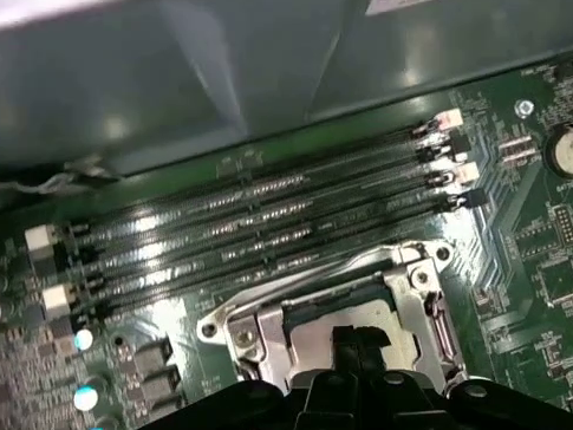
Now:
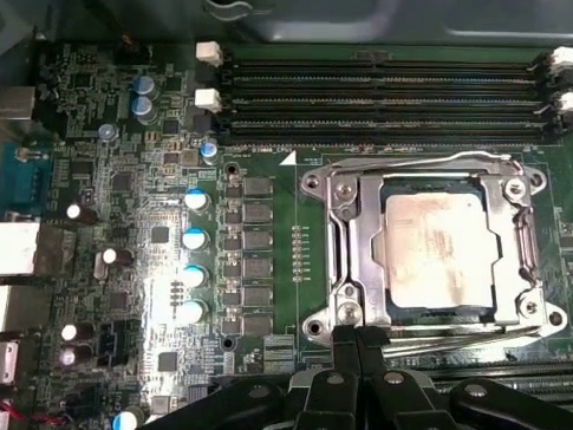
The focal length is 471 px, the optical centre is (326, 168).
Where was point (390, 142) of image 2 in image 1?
[282, 256]
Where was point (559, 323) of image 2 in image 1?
hidden
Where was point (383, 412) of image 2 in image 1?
on the gripper
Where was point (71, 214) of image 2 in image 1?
out of view
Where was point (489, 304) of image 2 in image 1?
hidden
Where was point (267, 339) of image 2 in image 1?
out of view
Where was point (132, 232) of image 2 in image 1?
out of view
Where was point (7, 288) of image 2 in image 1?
out of view
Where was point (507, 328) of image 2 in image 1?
hidden
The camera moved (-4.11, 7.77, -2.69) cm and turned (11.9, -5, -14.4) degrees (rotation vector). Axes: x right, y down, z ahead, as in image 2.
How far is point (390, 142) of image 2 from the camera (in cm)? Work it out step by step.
In image 1: (282, 256)
Lens distortion: small
Without the rotation = (282, 256) rotated by (-11.9, 5, 14.4) degrees = (287, 351)
Parallax in y = 351 − 142 = 209 px
Pixels from centre = 351 − 168 = 183 px
Depth = (focal length × move down − pixels from centre × move ahead) / parallax = (471 × 7.77 − 183 × (-2.69)) / 209 = (3659.67 − (-492.27)) / 209 = 4151.94 / 209 = 19.9 cm
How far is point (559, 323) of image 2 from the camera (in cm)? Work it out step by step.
In image 1: hidden, so can't triangulate
Estimated depth ≈ 18.2 cm
